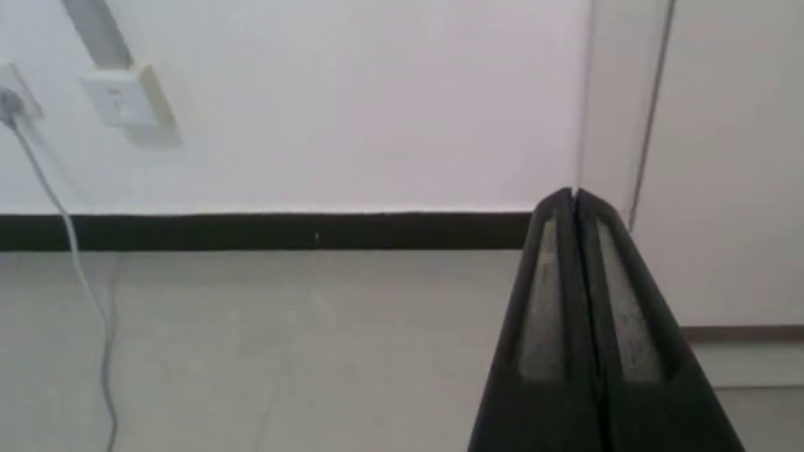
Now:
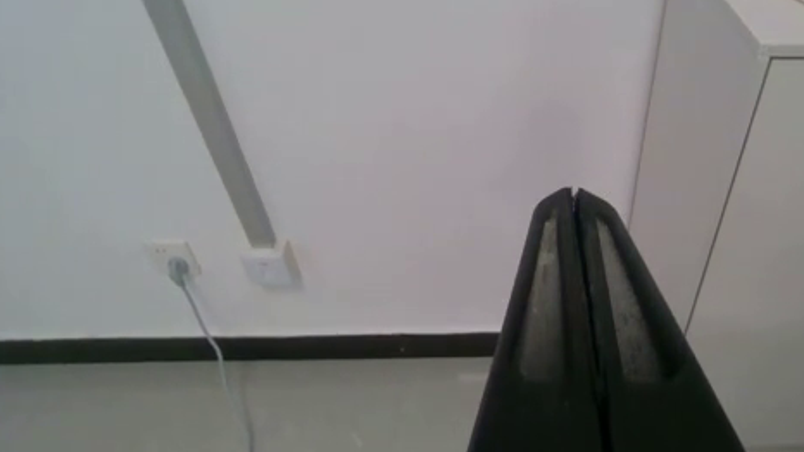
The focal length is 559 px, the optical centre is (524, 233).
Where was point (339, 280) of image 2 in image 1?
[220, 127]
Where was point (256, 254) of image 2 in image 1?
[102, 75]
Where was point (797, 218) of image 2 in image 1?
out of view
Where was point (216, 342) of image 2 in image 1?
[73, 222]
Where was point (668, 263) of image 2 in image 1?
[625, 8]
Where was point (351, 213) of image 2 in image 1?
[222, 16]
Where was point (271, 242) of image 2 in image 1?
[125, 62]
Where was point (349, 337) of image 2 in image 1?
[243, 216]
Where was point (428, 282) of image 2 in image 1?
[336, 132]
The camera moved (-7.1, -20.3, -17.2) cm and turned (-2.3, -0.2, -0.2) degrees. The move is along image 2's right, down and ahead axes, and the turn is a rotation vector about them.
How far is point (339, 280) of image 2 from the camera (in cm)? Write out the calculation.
Same point in image 1: (220, 127)
Lens distortion: small
Corrected for the turn = (220, 127) rotated by (2.3, 0.2, 0.2) degrees = (220, 103)
Shift in y = 103 - 280 = -177 px
Pixels from centre = 103 - 233 = -130 px
Depth = (focal length * move down - pixels from centre * move ahead) / shift = (559 * (-20.3) - (-130) * (-17.2)) / (-177) = (-11347.7 - 2236) / (-177) = -13583.7 / (-177) = 76.7 cm
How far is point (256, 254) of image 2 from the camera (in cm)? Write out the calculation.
Same point in image 1: (102, 75)
Lens distortion: small
Corrected for the turn = (102, 75) rotated by (2.3, 0.2, 0.2) degrees = (100, 49)
Shift in y = 49 - 254 = -205 px
Pixels from centre = 49 - 233 = -184 px
Depth = (focal length * move down - pixels from centre * move ahead) / shift = (559 * (-20.3) - (-184) * (-17.2)) / (-205) = (-11347.7 - 3164.8) / (-205) = -14512.5 / (-205) = 70.8 cm
